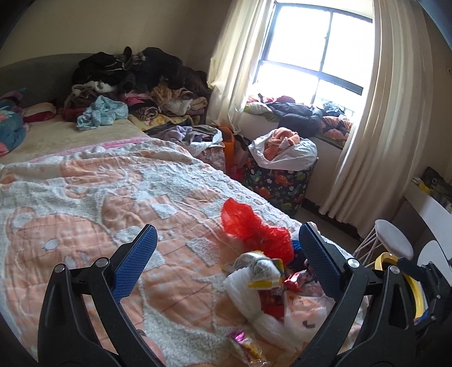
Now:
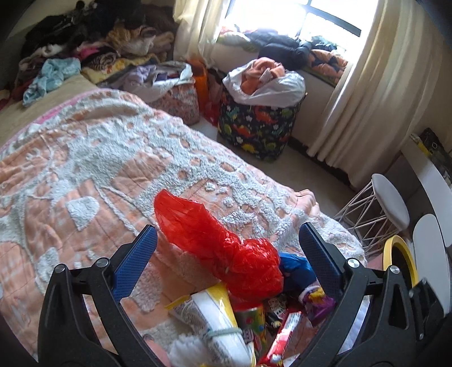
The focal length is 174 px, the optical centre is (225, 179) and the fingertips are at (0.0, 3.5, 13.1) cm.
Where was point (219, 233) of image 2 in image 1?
[258, 220]
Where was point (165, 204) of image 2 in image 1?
[231, 205]
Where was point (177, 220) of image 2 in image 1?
[236, 215]
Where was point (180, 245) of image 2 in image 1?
[232, 233]
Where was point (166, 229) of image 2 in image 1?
[225, 223]
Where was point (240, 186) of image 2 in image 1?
[266, 212]
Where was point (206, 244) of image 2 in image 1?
[251, 227]
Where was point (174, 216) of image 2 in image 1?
[234, 213]
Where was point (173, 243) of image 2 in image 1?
[228, 232]
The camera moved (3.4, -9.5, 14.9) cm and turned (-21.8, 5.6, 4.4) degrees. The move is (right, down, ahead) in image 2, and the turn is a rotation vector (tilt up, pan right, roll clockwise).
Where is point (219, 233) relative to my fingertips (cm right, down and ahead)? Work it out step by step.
Match in image 1: (258, 220)
Lens distortion: small
With the camera's turn undone = (258, 220) rotated by (21.8, -5.6, -4.4) degrees = (241, 151)
Parallax in y = 151 - 233 = -82 px
Pixels from centre = 151 - 179 = -28 px
Depth = (focal length × move down - pixels from centre × move ahead) / parallax = (174 × (-9.5) - (-28) × 14.9) / (-82) = (-1653 - (-417.2)) / (-82) = -1235.8 / (-82) = 15.1 cm
Right of the camera = (x - centre x) × depth / focal length = (219 - 225) × 15.1 / 174 = -0.5 cm
Down from the camera = (y - centre y) × depth / focal length = (233 - 179) × 15.1 / 174 = 4.7 cm
From the fingertips = (right, down, depth) - fingertips = (-0.5, 4.7, 15.1) - (0.0, 3.5, 13.1) = (-0.5, 1.2, 2.0) cm
Between the fingers? no
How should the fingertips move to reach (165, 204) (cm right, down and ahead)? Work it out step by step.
Match in image 1: (231, 205)
Lens distortion: small
With the camera's turn undone = (231, 205) rotated by (21.8, -5.6, -4.4) degrees = (213, 138)
Parallax in y = 138 - 204 = -66 px
Pixels from centre = 138 - 179 = -41 px
Depth = (focal length × move down - pixels from centre × move ahead) / parallax = (174 × (-9.5) - (-41) × 14.9) / (-66) = (-1653 - (-610.9)) / (-66) = -1042.1 / (-66) = 15.8 cm
Right of the camera ≈ -5.7 cm
Down from the camera ≈ 2.4 cm
From the fingertips = (right, down, depth) - fingertips = (-5.7, 2.4, 15.8) - (0.0, 3.5, 13.1) = (-5.7, -1.1, 2.7) cm
Between the fingers? no
